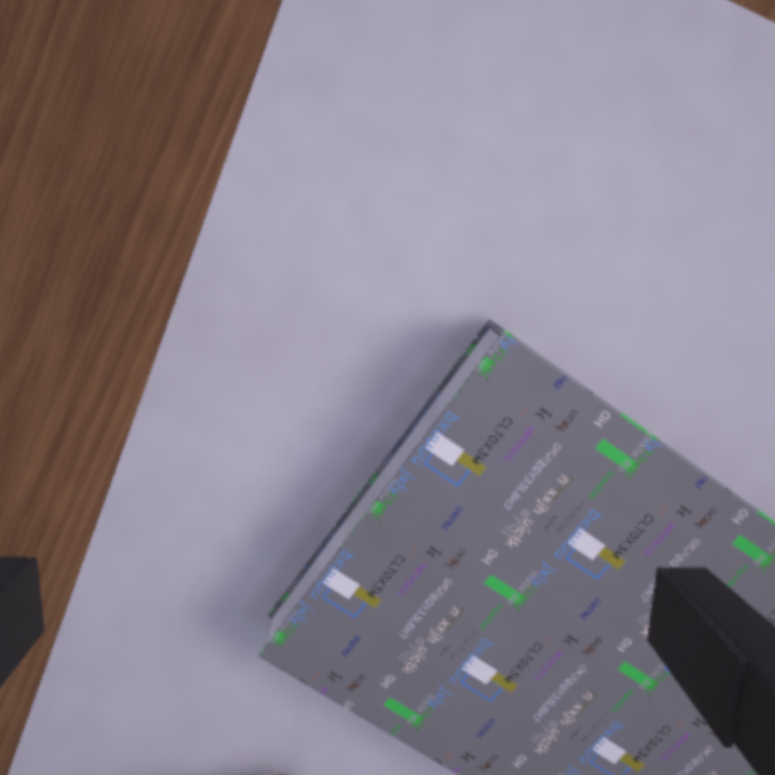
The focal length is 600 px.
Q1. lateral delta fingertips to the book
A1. right by 69 mm

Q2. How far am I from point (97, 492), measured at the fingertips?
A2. 158 mm

